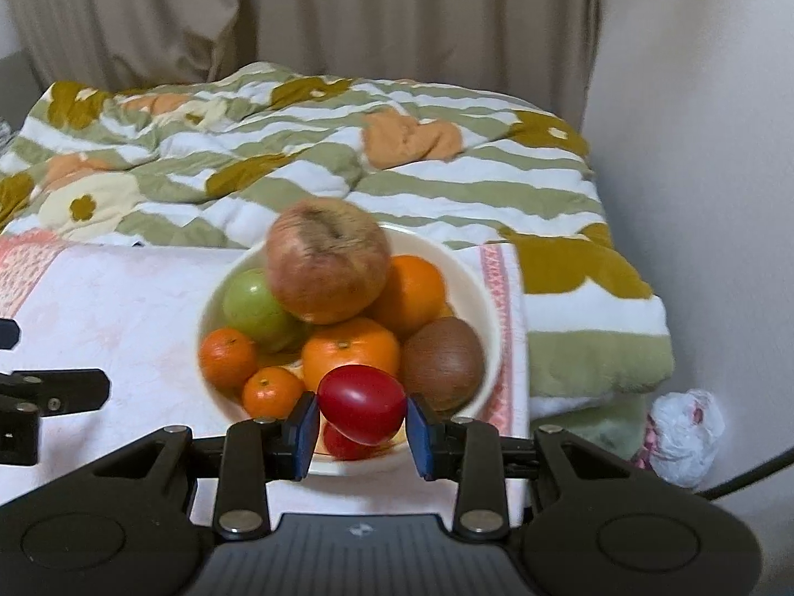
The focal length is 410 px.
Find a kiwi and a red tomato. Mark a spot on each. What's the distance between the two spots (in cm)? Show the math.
Kiwi: pixel (442, 362), depth ≈ 21.7 cm
Red tomato: pixel (362, 409), depth ≈ 13.3 cm
Gap in the image plane ≈ 4.4 cm
Depth gap = 21.7 - 13.3 = 8.4 cm
Distance = sqrt(gap in the image plane^2 + depth gap^2) = sqrt(4.4^2 + 8.4^2) = 9.5 cm
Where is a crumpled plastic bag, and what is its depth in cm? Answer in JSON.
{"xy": [684, 434], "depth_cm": 46.2}
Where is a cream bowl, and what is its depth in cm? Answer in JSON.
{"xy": [486, 302], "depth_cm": 26.6}
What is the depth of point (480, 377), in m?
0.21
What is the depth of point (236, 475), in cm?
7.3
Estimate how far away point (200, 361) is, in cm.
23.7
